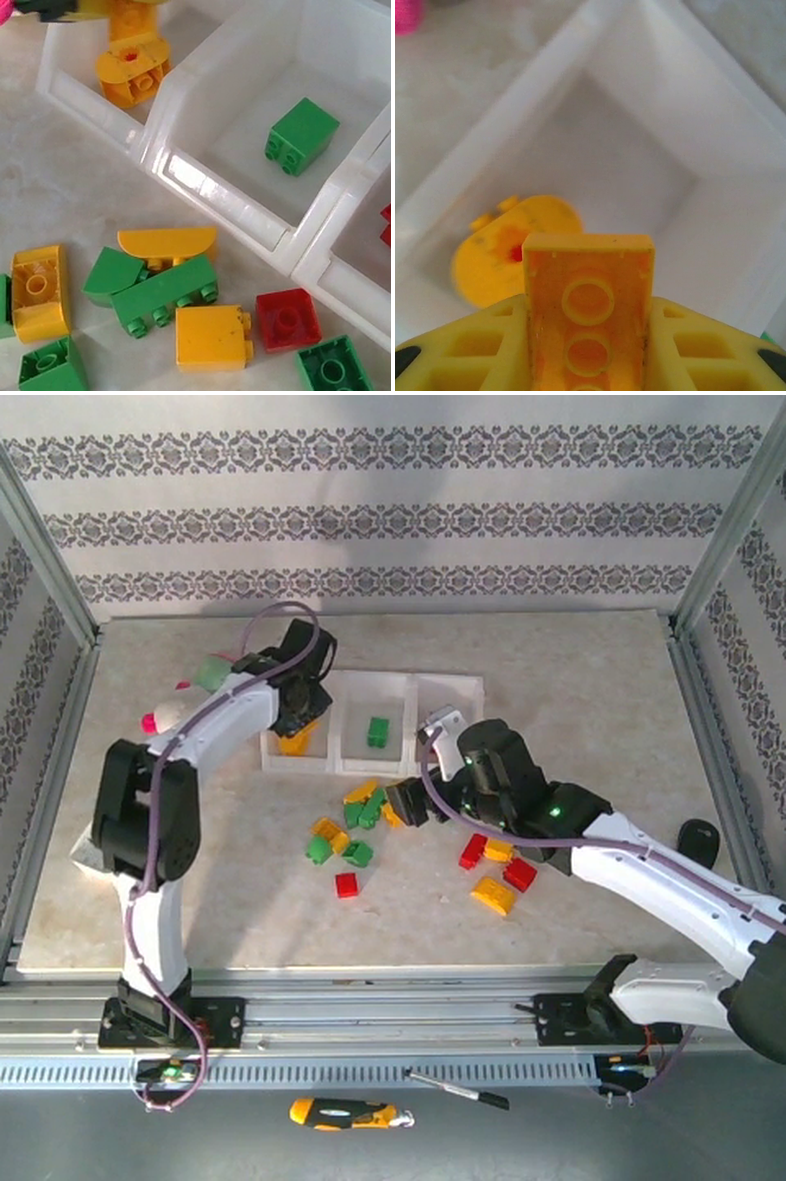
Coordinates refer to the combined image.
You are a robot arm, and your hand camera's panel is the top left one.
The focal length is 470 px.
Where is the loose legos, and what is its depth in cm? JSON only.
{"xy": [213, 336], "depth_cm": 26.4}
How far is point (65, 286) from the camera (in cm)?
30.8
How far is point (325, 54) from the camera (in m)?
0.37
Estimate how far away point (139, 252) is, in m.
0.29
